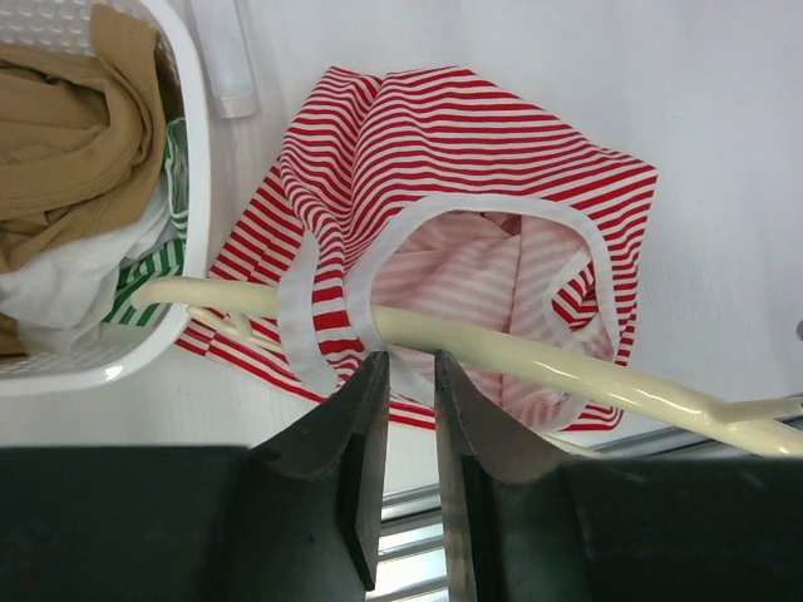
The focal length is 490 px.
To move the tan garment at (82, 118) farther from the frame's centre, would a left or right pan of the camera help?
Right.

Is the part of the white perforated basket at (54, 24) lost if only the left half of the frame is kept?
No.

